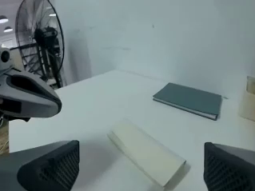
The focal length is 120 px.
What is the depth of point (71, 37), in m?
1.216
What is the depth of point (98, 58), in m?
0.936
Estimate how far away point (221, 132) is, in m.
0.272
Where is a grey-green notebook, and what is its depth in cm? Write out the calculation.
Pixel: (187, 100)
Opposite edges: (160, 89), (220, 108)
Size in pixels = sqrt((220 - 160)**2 + (108 - 89)**2) = 63 px
Actual size ~ 22.5 cm
Distance from the camera = focal length * actual size / size in pixels = 120 * 22.5 / 63 = 42.9 cm
